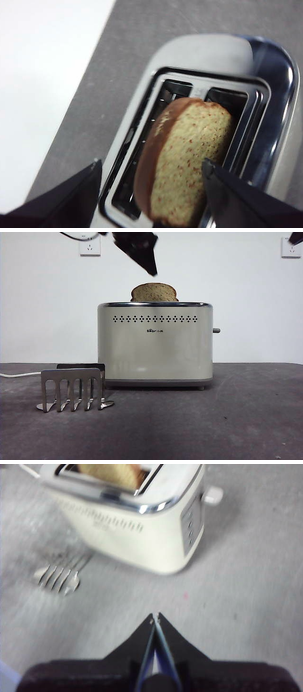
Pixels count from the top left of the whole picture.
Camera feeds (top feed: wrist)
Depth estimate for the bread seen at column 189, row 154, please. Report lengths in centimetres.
Somewhere near 19 centimetres.
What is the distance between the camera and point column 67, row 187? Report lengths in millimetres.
Approximately 96 millimetres.
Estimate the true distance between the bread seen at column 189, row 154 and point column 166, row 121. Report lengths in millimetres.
I get 34 millimetres.
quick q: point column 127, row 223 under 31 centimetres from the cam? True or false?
True
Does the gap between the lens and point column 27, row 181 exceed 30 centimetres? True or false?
True
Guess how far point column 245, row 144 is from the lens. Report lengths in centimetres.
It's about 20 centimetres away.
